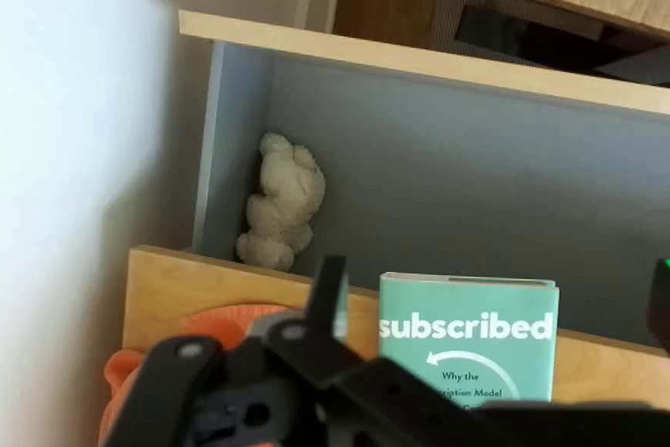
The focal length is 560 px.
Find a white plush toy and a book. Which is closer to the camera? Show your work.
White plush toy: at (281, 210), depth ≈ 71.9 cm
Book: at (465, 326), depth ≈ 51.4 cm
Depths: 51.4 < 71.9
Closer: book
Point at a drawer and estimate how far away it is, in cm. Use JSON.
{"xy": [513, 170], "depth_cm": 73.7}
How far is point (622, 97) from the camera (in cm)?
51.7
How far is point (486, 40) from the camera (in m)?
1.168
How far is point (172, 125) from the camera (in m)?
0.711
